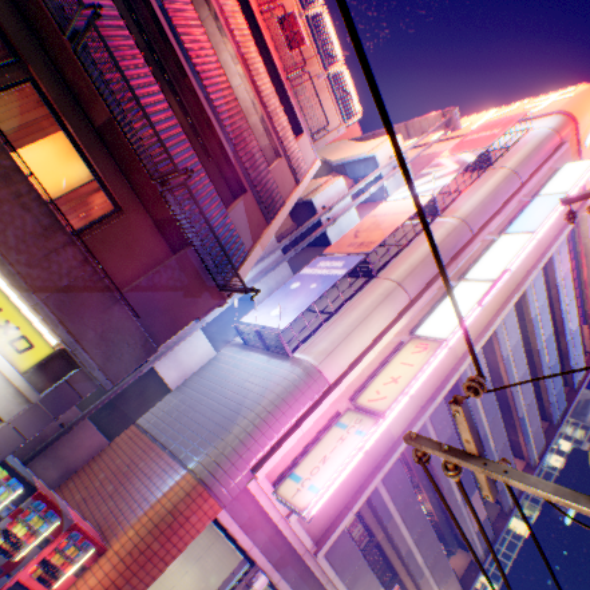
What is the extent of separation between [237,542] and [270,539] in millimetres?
1019

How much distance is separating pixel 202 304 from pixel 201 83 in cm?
583

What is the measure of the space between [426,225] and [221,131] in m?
10.4

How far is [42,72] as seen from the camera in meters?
8.55

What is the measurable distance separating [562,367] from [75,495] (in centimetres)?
2648

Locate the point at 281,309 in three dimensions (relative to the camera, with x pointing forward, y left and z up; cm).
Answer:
(1457, 43, -55)

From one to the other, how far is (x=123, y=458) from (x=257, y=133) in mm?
11658

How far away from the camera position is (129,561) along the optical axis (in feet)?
31.1

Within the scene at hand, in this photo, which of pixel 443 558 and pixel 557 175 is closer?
pixel 443 558

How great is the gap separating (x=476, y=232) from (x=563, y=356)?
43.5 feet

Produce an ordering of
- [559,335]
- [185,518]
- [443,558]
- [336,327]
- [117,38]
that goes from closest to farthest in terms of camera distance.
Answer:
[117,38] < [185,518] < [336,327] < [443,558] < [559,335]

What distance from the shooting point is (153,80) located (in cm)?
949

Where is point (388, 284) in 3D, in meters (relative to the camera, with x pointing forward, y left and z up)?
(14.94, -3.29, 0.32)

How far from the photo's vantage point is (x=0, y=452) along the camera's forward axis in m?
7.89

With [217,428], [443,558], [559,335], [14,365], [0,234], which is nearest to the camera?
[0,234]

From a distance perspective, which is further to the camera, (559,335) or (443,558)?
(559,335)

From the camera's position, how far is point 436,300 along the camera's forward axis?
1590 cm

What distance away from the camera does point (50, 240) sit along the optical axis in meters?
7.50

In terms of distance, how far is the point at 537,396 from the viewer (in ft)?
78.7

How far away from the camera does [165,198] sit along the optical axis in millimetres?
8698

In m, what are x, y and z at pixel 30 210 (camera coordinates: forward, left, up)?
(7.32, 4.32, 1.34)

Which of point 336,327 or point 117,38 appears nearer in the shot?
point 117,38

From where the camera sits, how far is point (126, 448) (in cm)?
1310
